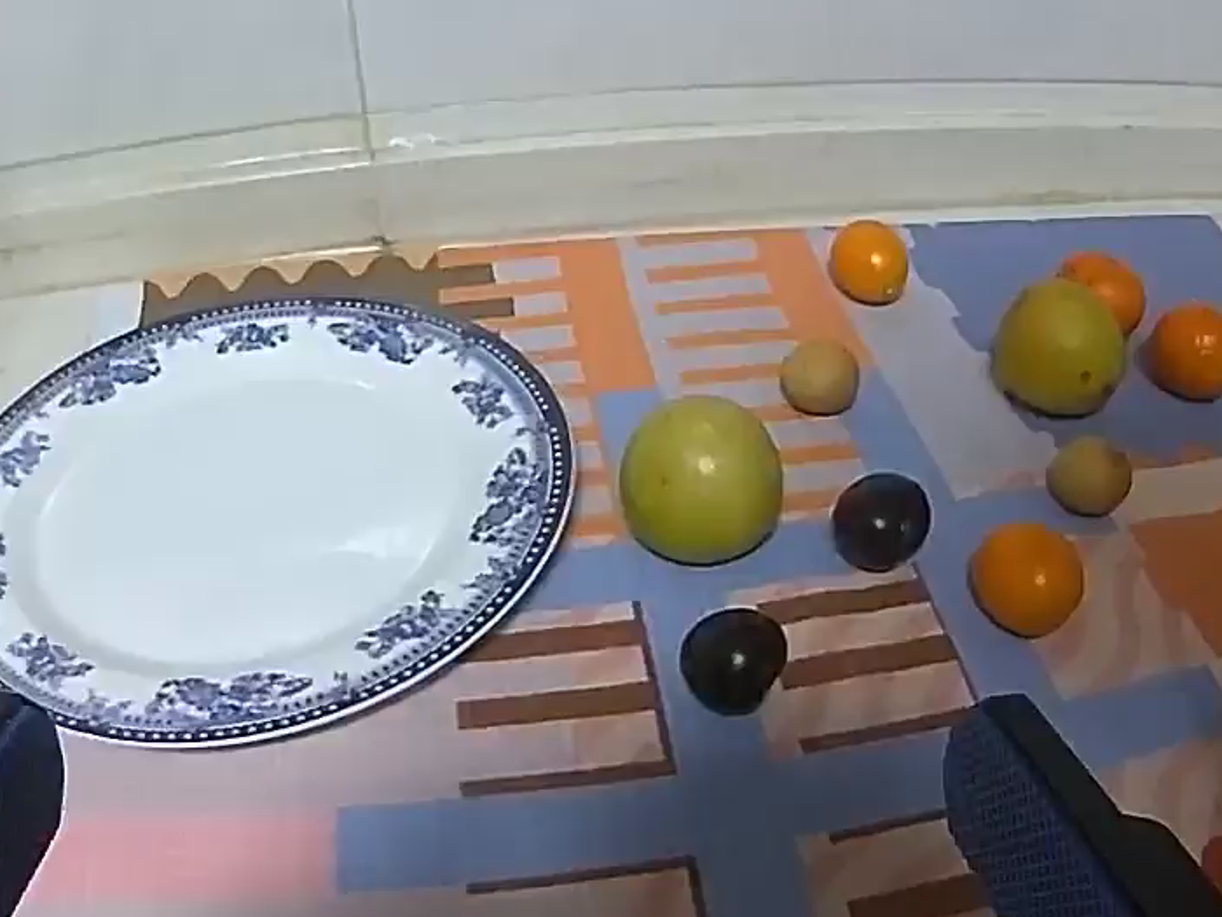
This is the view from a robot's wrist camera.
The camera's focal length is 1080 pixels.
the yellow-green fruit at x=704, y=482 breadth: 4.9 cm
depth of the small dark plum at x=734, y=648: 26.7 cm
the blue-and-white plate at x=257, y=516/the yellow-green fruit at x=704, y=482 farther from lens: the blue-and-white plate
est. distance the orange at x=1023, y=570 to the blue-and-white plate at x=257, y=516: 23.9 cm
